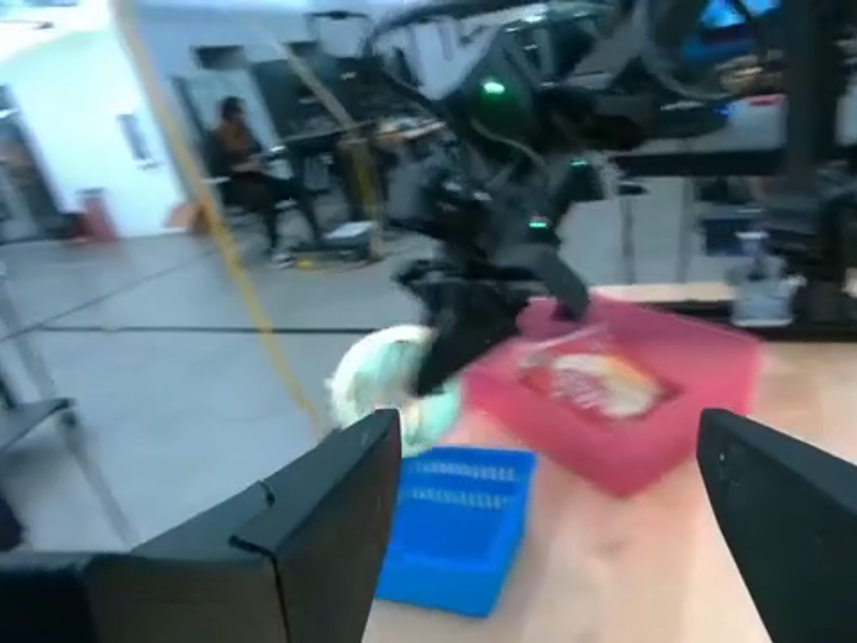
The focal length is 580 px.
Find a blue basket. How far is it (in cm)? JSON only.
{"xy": [463, 490], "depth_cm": 44.8}
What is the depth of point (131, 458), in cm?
228.6
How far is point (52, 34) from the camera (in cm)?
526.1
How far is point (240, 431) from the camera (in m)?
2.331
